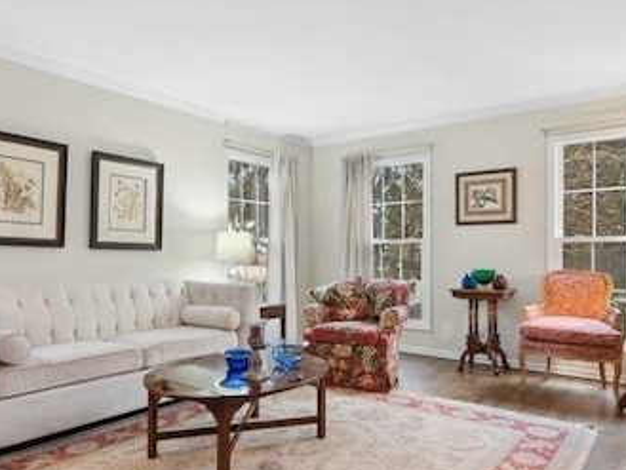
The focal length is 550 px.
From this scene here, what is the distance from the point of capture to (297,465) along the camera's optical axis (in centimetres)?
267

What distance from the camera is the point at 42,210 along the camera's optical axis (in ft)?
12.9

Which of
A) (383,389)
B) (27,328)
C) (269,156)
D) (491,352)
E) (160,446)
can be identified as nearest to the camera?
(160,446)

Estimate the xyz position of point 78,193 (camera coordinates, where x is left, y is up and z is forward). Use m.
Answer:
(1.84, 0.32, 4.20)

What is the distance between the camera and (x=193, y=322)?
437 centimetres

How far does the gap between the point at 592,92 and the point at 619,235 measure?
1240 mm

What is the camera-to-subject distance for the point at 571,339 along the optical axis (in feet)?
13.4

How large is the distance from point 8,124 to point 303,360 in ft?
8.66

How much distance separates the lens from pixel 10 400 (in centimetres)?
276

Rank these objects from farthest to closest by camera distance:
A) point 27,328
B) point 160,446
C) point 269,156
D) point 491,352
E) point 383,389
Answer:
1. point 269,156
2. point 491,352
3. point 383,389
4. point 27,328
5. point 160,446

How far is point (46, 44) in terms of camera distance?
3698 mm

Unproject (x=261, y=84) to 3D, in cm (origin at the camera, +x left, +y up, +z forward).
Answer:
(44, 124, 458)

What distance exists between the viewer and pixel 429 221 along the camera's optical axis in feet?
19.0

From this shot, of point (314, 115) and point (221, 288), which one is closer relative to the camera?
point (221, 288)

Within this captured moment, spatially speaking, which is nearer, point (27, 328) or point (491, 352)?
point (27, 328)

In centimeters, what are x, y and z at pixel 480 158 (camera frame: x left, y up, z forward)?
(-162, 73, 547)

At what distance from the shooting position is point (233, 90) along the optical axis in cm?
473

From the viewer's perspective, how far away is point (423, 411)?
3.63 metres

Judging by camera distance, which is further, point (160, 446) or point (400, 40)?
point (400, 40)

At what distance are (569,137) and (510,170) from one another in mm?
551

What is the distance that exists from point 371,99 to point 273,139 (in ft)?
4.84

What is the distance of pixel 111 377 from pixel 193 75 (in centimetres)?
240

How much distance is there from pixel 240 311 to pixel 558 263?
2900 millimetres
